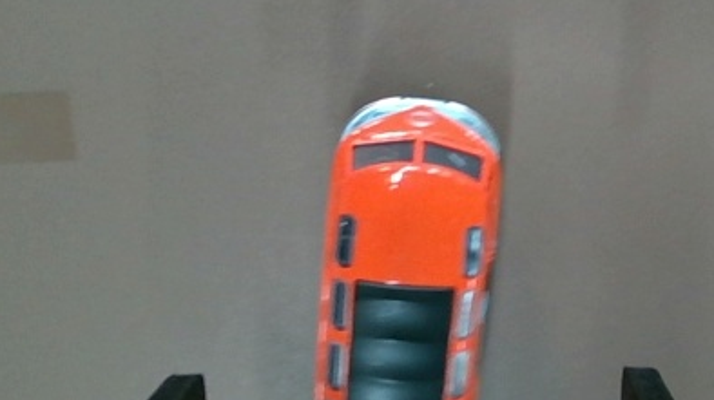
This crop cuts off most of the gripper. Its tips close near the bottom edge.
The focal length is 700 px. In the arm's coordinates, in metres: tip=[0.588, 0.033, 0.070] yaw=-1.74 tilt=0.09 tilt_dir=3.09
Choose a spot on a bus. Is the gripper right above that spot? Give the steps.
Bus: pixel (405, 312)
Where the gripper would land: (423, 331)
Gap right in the picture ≈ -0.005 m
Gap up in the picture ≈ 0.005 m
Picture right, in the arm's axes = (cos(yaw), sin(yaw)) = (cos(-1.74), sin(-1.74)) = (-0.168, -0.986)
Picture up, in the arm's axes = (-sin(yaw), cos(yaw)) = (0.986, -0.168)
Move = gap right × picture right + gap up × picture up = -0.005 × (-0.168, -0.986) + 0.005 × (0.986, -0.168) = (0.006, 0.004) m
Goal = tip + move = (0.588, 0.033) + (0.006, 0.004) = (0.594, 0.037) m
Length of the move = √(0.006² + 0.004²) = 0.007 m
Lined up (within 0.02 m)? 0.007 < 0.02, so yes
